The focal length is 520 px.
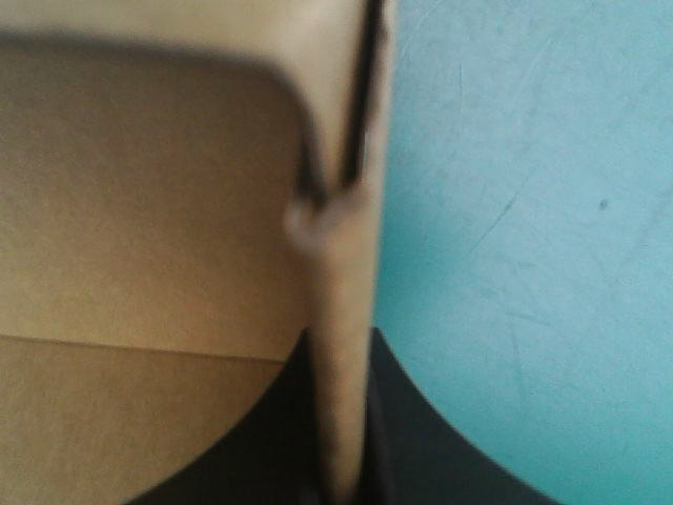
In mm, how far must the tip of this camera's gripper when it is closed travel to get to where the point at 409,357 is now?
107

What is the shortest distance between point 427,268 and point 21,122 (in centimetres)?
15.4

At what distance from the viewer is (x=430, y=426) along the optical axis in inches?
3.12

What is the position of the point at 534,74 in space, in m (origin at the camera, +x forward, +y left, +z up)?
(0.204, -0.078, 0.060)

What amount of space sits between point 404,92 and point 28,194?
0.14 meters

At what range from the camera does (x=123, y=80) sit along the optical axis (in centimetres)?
15.7

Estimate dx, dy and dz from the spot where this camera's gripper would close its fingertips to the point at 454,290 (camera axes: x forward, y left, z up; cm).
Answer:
(9.5, -4.8, 0.6)

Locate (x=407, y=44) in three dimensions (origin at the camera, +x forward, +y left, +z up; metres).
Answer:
(0.207, -0.029, 0.073)

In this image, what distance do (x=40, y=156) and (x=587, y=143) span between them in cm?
19.6

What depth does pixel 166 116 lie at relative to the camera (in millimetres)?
158

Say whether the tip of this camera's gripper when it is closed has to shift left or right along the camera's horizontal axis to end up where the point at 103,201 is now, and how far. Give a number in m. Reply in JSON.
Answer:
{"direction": "left", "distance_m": 0.076}

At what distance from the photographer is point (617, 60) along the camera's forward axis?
20.1cm

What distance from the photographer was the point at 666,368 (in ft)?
0.70

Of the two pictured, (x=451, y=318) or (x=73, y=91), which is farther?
(x=451, y=318)

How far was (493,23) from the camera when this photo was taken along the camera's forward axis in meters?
0.20

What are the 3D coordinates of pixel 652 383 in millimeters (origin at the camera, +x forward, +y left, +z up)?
(214, -130, -63)

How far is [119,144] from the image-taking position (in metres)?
0.16

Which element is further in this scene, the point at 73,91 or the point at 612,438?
the point at 612,438

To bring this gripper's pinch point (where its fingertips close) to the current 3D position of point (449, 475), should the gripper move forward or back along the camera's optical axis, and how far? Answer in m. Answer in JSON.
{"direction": "back", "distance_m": 0.056}

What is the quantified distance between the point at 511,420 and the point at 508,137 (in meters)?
0.12

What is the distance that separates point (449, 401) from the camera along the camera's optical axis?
0.22 meters

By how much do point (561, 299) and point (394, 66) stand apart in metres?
0.12

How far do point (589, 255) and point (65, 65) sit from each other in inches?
7.84

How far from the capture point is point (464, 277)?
0.22m
